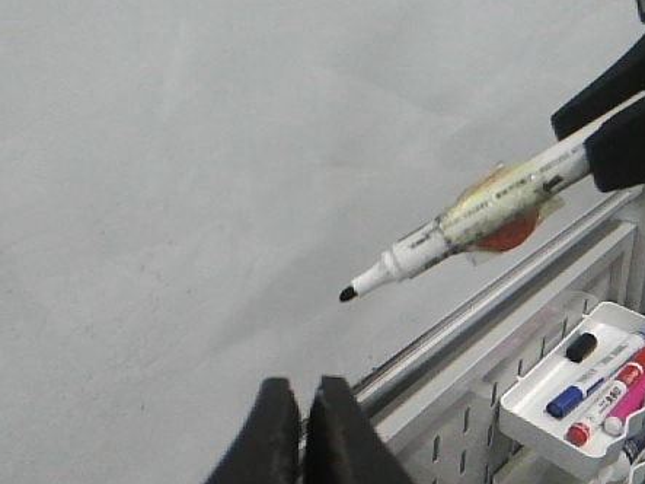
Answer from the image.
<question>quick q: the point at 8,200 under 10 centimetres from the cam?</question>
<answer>No.</answer>
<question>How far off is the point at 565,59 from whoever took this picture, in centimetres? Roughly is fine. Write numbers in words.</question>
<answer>Forty-nine centimetres.</answer>
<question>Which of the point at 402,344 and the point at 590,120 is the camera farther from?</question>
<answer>The point at 402,344.</answer>
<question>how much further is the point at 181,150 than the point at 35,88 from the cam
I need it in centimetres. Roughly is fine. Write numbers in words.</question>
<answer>Five centimetres.</answer>
